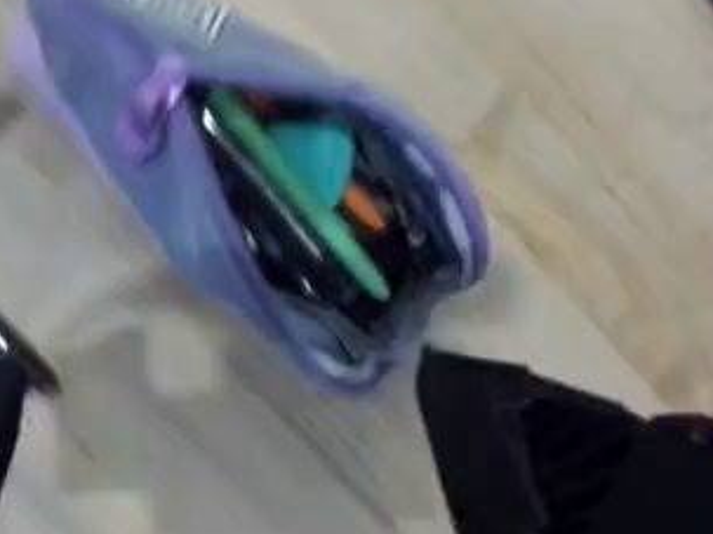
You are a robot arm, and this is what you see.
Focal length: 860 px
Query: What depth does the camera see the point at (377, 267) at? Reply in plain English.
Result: Measured from the camera, the point at (377, 267) is 37.2 cm away.
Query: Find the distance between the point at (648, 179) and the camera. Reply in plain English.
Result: In this image, the depth of the point at (648, 179) is roughly 42.8 cm.
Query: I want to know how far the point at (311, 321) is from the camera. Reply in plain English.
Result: The distance from the camera to the point at (311, 321) is 35.5 cm.
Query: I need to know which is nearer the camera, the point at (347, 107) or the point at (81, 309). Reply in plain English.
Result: In this photo, of the point at (347, 107) and the point at (81, 309), the one closer to the camera is the point at (347, 107).
